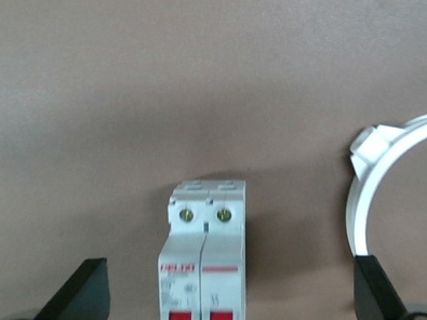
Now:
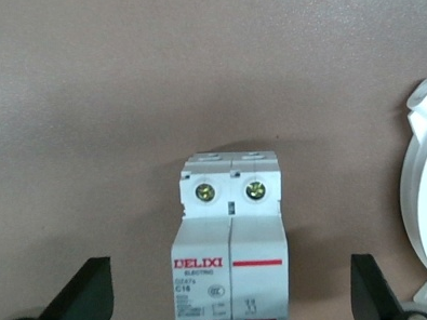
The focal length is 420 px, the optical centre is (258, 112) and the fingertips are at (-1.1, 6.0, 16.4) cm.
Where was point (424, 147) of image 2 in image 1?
[361, 183]
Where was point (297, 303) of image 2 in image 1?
[255, 294]
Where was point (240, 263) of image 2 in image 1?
[208, 269]
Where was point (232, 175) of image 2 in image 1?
[208, 203]
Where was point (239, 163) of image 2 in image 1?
[214, 193]
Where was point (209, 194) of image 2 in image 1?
[189, 216]
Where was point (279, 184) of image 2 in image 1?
[243, 209]
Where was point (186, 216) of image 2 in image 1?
[171, 232]
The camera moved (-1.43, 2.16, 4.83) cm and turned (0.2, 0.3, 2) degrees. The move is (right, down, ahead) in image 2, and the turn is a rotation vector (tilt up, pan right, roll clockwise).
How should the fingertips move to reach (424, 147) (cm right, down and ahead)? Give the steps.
Same point in image 1: (361, 183)
Lens distortion: small
Without the rotation = (361, 183) rotated by (-0.2, -0.3, -2) degrees = (361, 181)
Parallax in x = 361 - 424 = -63 px
Pixels from centre = 361 - 258 = 103 px
Depth = (focal length * move right - pixels from centre * move ahead) / parallax = (420 * (-1.43) - 103 * 4.83) / (-63) = (-600.6 - 497.49) / (-63) = -1098.09 / (-63) = 17.4 cm
Right of the camera = (x - centre x) * depth / focal length = (424 - 258) * 17.4 / 420 = 6.9 cm
Down from the camera = (y - centre y) * depth / focal length = (147 - 112) * 17.4 / 420 = 1.4 cm
From the fingertips = (right, down, depth) - fingertips = (6.9, 1.4, 17.4) - (-1.1, 6.0, 16.4) = (8.0, -4.6, 1.0) cm
If I closed now, would that point be between the fingertips? no
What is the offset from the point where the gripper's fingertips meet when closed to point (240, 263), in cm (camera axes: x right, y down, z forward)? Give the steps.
Same point in image 1: (208, 269)
Lens distortion: small
Without the rotation = (208, 269) rotated by (-0.2, -0.3, -2) degrees = (211, 272)
Parallax in x = 211 - 240 = -29 px
Pixels from centre = 211 - 258 = -47 px
Depth = (focal length * move right - pixels from centre * move ahead) / parallax = (420 * (-1.43) - (-47) * 4.83) / (-29) = (-600.6 - (-227.01)) / (-29) = -373.59 / (-29) = 12.9 cm
Right of the camera = (x - centre x) * depth / focal length = (240 - 258) * 12.9 / 420 = -0.6 cm
Down from the camera = (y - centre y) * depth / focal length = (263 - 112) * 12.9 / 420 = 4.6 cm
From the fingertips = (right, down, depth) - fingertips = (-0.6, 4.6, 12.9) - (-1.1, 6.0, 16.4) = (0.5, -1.4, -3.5) cm
If I closed now, would that point be between the fingertips? maybe
